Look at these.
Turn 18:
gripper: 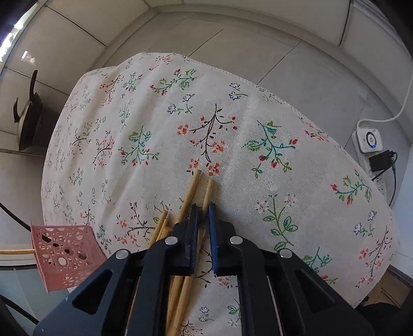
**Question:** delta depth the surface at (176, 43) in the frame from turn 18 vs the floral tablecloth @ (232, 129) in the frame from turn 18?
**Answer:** I'd say 16.0 in.

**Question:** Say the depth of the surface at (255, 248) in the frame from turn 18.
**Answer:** Estimated at 2.7 in.

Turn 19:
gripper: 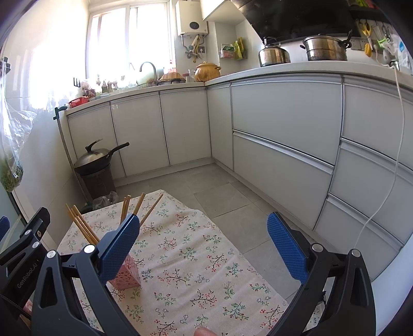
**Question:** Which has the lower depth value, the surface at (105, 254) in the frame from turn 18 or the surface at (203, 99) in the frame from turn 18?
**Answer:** The nearer one is the surface at (203, 99) in the frame from turn 18.

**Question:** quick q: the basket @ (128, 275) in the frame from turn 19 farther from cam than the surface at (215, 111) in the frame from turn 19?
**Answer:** no

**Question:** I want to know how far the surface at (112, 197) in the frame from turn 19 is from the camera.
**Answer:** Roughly 37.9 in.

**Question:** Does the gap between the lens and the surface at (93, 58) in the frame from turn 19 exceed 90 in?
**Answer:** no

